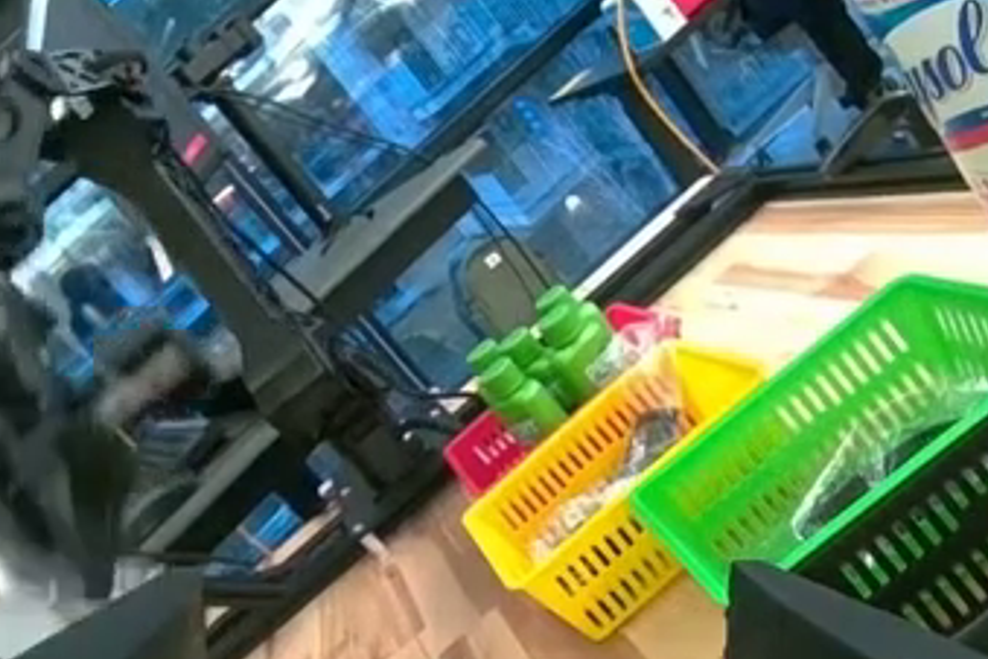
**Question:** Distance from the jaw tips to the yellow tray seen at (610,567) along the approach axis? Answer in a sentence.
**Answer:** The approach-axis offset between the TCP and the yellow tray seen at (610,567) is 0.287 m.

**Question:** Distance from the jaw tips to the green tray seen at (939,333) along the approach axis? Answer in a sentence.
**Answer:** The approach-axis offset between the TCP and the green tray seen at (939,333) is 0.285 m.

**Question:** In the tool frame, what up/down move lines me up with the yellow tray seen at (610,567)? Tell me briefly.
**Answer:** The gripper should go 0.151 m down.

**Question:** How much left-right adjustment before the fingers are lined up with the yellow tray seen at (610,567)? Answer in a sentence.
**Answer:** The side-to-side move that centers the gripper on the yellow tray seen at (610,567) is 0.088 m to the right.

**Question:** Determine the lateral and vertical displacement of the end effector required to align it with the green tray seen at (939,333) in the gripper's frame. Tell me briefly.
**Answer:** Go 0.216 m to the right and 0.041 m down.

